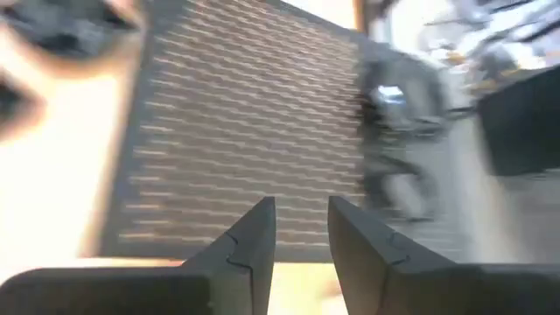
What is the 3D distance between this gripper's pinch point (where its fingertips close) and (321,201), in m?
0.102

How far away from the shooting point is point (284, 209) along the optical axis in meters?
0.194

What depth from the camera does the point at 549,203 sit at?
192.4 centimetres

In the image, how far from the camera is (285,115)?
0.703ft

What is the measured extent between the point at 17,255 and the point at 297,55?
0.284 m

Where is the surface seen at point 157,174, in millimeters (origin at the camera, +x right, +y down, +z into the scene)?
(-71, 8, 166)

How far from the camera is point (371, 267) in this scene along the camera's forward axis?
6.9cm

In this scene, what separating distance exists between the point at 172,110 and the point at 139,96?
0.021 m

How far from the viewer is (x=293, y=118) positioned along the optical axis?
21.7 centimetres

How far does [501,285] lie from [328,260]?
0.172m

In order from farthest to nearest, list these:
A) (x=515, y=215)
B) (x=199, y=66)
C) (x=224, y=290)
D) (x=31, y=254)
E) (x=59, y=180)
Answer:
(x=515, y=215)
(x=59, y=180)
(x=31, y=254)
(x=199, y=66)
(x=224, y=290)

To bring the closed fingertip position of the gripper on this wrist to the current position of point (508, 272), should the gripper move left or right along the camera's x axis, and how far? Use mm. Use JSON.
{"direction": "right", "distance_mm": 19}

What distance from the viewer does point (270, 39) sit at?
22.6cm

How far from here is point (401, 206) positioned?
0.239 m

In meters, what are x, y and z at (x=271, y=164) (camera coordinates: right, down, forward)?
(-0.004, 0.003, 0.199)

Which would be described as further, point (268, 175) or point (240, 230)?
point (268, 175)

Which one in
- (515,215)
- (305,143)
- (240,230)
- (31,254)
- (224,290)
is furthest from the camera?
(515,215)

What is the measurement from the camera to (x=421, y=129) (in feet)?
0.875

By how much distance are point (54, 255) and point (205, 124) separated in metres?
0.188

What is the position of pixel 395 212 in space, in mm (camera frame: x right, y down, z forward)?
(97, 43, 234)

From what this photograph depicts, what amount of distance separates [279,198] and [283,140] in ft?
0.140

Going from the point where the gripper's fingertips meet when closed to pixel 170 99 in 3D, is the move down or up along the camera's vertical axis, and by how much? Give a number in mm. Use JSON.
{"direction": "up", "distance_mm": 58}

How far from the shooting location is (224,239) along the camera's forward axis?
0.070m

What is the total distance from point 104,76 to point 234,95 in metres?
0.183

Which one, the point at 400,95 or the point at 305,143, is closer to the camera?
the point at 305,143

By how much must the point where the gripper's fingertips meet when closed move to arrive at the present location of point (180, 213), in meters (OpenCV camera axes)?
(-0.067, 0.013, 0.056)

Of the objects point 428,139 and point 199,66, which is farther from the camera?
point 428,139
